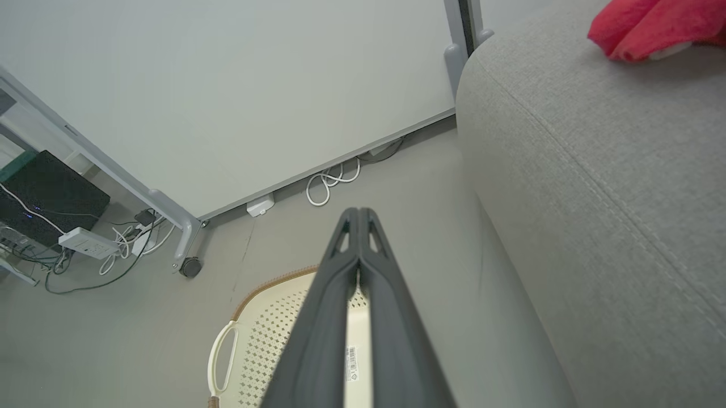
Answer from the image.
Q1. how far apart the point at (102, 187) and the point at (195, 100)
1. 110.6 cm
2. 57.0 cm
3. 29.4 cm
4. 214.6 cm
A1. 4.

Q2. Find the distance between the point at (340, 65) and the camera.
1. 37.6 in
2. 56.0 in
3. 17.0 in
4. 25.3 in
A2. 4.

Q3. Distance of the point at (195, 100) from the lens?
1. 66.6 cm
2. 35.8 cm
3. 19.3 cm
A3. 1.

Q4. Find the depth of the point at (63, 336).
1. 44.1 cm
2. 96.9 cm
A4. 2.

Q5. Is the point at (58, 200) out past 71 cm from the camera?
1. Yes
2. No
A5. 1.

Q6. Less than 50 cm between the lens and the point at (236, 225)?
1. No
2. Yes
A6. 1.

